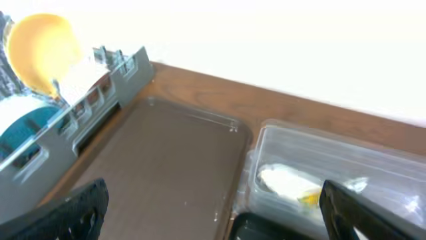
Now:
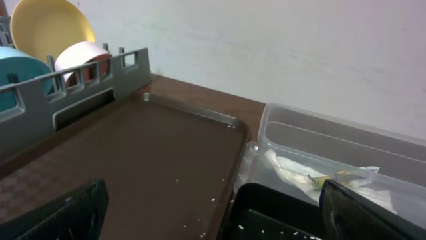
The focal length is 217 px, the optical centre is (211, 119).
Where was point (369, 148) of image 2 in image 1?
[362, 165]
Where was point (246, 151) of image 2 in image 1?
[246, 161]
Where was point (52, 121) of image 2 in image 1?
[73, 152]
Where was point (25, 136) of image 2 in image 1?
[55, 172]
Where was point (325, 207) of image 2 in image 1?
on the gripper
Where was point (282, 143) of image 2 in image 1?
[280, 155]
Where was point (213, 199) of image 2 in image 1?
[215, 220]
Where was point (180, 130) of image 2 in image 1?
[185, 141]
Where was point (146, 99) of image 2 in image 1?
[151, 103]
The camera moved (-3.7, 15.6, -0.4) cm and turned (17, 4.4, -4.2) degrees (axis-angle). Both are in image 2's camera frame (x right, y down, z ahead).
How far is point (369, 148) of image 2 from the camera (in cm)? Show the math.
Same point in image 1: (362, 165)
Lens distortion: small
Corrected for the turn = (362, 165) rotated by (-17, -4.4, 4.2) degrees = (348, 246)
Disparity in y = 246 - 148 = 98 px
Pixels from centre = 246 - 119 = 127 px
Depth = (focal length · move down - pixels from centre · move ahead) / disparity = (217 · 15.6 - 127 · (-0.4)) / 98 = (3385.2 - (-50.8)) / 98 = 3436 / 98 = 35.1 cm
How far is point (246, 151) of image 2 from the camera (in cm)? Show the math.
Same point in image 1: (246, 161)
Lens distortion: small
Corrected for the turn = (246, 161) rotated by (-17, -4.4, 4.2) degrees = (226, 236)
Disparity in y = 236 - 151 = 85 px
Pixels from centre = 236 - 119 = 117 px
Depth = (focal length · move down - pixels from centre · move ahead) / disparity = (217 · 15.6 - 117 · (-0.4)) / 85 = (3385.2 - (-46.8)) / 85 = 3432 / 85 = 40.4 cm
